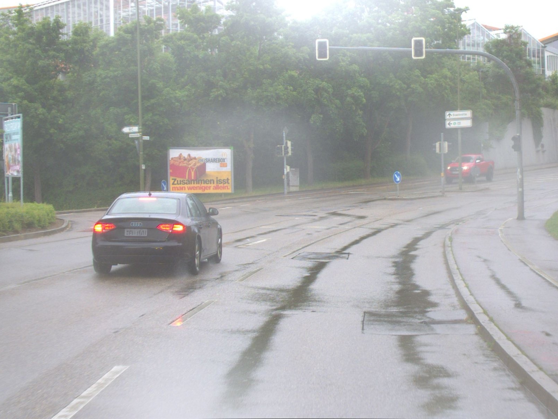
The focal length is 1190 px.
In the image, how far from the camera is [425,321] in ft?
45.2

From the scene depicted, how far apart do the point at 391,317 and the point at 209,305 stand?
8.52 feet

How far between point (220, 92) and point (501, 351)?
201 feet

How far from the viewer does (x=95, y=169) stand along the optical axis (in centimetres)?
7042

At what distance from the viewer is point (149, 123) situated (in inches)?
2228

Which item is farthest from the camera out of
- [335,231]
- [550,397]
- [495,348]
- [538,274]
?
[335,231]

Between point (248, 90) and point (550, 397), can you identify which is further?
point (248, 90)

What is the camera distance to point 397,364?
10544 mm

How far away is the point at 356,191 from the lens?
2769 inches

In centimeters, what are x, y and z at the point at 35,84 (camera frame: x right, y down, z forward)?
(-1348, -686, 6620)

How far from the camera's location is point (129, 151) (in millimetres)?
71738

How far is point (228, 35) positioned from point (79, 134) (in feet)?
34.7

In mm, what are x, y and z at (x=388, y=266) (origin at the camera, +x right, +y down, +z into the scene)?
(2058, 1055, 22425)

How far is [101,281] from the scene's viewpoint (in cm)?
1895

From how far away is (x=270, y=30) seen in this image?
6948cm

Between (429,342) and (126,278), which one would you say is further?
(126,278)

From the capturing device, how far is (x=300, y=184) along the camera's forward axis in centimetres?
7259

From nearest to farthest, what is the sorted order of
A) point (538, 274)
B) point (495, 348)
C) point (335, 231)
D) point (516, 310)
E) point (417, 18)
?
1. point (495, 348)
2. point (516, 310)
3. point (538, 274)
4. point (335, 231)
5. point (417, 18)

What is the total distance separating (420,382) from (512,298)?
6.28 m

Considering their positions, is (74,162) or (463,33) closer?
(74,162)

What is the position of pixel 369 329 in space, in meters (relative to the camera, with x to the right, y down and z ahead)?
(0.97, 1.28, 12.87)

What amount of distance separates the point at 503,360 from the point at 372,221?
1198 inches

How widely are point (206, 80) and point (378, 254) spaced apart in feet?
157
